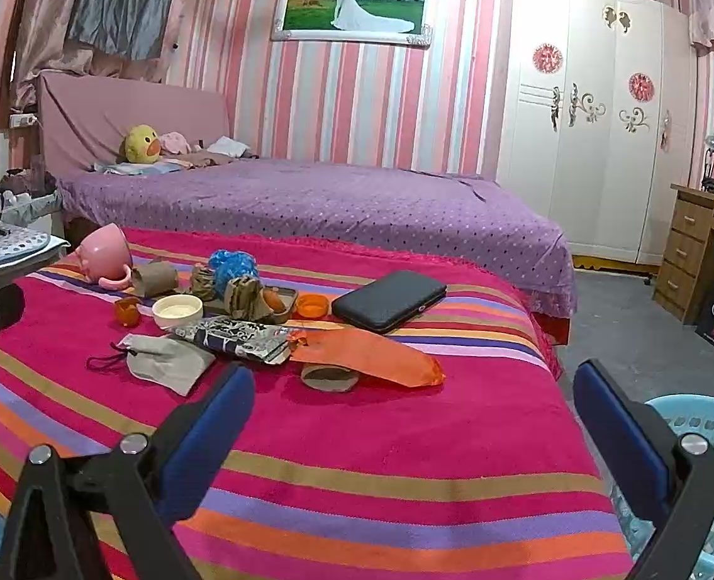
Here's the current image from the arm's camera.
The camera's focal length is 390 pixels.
Say the depth of the orange plastic bag @ (x=366, y=351). I need it in meters. Use a full sentence.
In camera coordinates, the orange plastic bag @ (x=366, y=351) has a depth of 0.34 m.
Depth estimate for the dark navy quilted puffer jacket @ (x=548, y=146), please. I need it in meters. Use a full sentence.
This photo doesn't show any dark navy quilted puffer jacket.
